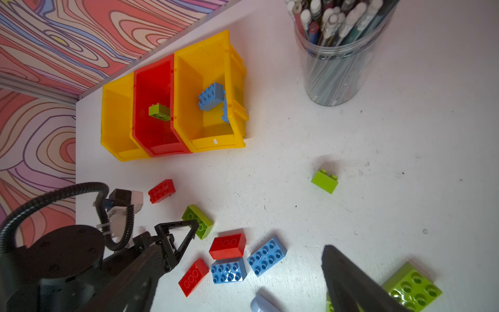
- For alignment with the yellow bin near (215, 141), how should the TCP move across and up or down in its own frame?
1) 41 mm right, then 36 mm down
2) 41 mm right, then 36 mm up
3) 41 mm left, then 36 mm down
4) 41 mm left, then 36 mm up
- 3
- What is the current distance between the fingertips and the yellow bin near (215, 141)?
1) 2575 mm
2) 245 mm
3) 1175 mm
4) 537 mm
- 2
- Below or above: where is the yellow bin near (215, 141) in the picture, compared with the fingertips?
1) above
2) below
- 1
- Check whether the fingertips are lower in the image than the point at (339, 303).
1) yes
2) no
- 2
